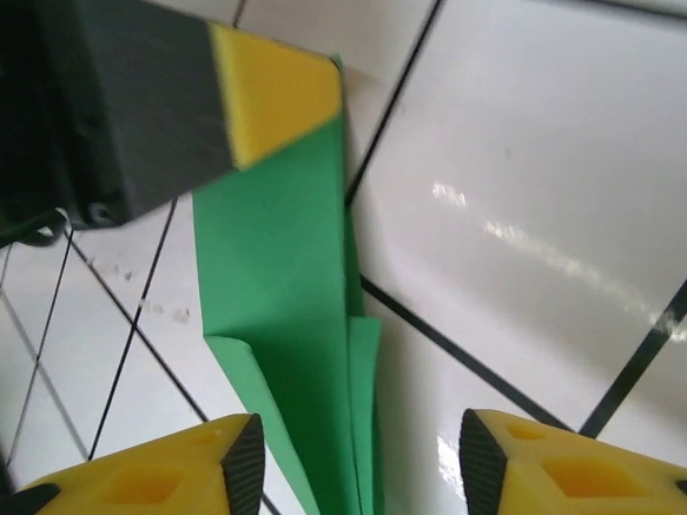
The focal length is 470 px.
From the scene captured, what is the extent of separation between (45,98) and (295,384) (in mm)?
116

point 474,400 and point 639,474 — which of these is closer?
point 639,474

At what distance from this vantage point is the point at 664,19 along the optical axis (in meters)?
0.108

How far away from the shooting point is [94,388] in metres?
0.282

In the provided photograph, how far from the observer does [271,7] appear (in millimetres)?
194

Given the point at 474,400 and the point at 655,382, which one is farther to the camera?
the point at 474,400

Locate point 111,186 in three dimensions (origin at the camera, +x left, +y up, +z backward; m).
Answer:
(0.067, 0.021, -0.136)

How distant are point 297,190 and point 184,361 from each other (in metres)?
0.109

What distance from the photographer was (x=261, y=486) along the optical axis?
0.299ft

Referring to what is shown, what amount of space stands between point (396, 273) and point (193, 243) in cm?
11.4

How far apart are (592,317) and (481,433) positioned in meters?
0.056

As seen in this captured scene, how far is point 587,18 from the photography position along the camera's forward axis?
0.119 m

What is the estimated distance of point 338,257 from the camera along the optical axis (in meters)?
0.159

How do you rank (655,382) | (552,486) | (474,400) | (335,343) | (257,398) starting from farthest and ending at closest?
(257,398) → (335,343) → (474,400) → (655,382) → (552,486)

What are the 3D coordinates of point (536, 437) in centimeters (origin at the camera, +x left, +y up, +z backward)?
(-3.2, -2.9, -7.4)

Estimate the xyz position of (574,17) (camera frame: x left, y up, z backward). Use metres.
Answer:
(-0.060, 0.063, -0.120)

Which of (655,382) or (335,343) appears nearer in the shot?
(655,382)

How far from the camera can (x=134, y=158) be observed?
124 mm

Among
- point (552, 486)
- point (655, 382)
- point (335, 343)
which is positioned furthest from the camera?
point (335, 343)

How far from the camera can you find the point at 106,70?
0.381ft

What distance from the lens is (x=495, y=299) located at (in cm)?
13.1

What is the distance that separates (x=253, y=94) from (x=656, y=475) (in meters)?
0.114

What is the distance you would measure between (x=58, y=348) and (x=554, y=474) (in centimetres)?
33.8
